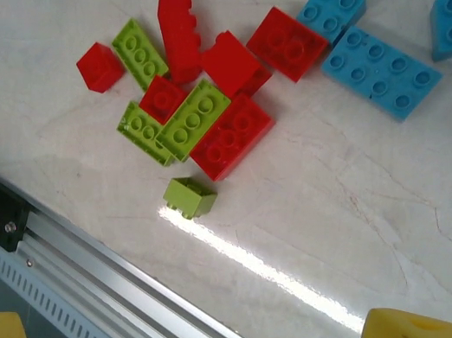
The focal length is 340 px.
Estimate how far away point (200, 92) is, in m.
0.279
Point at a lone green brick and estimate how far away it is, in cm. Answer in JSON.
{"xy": [190, 197], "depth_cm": 26.9}
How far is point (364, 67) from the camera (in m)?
0.213
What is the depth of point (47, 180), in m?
0.389
